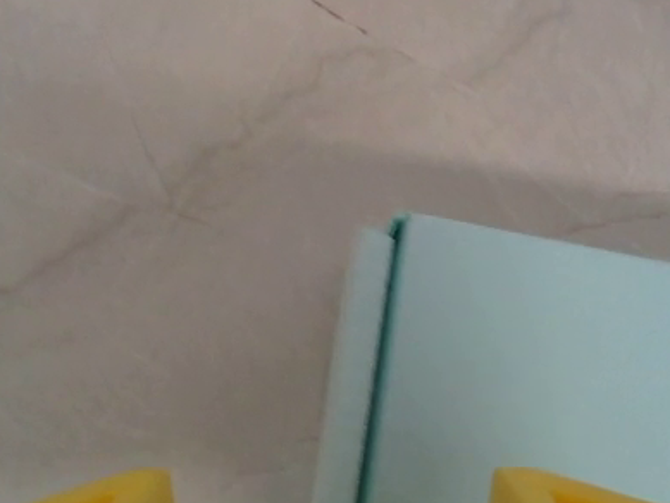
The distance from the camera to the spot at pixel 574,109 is 18.6 cm.
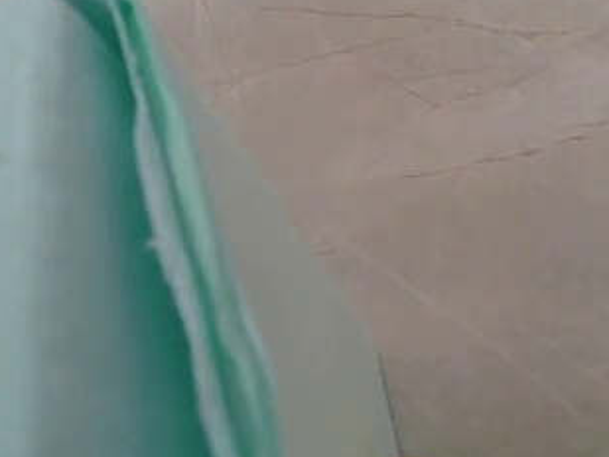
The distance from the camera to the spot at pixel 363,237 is 13.9 cm.
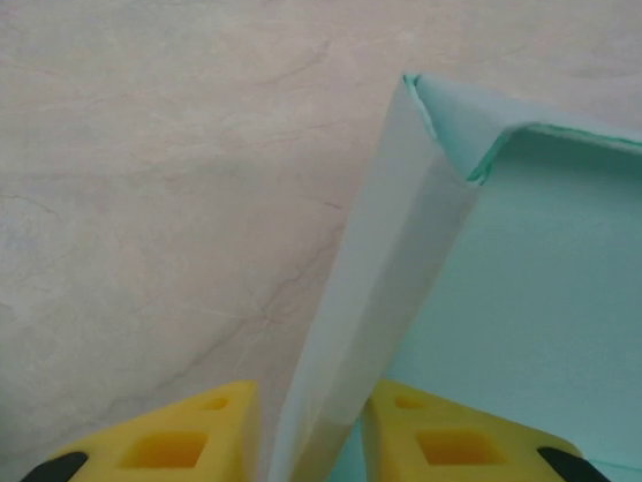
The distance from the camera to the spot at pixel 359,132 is 26.1 cm.
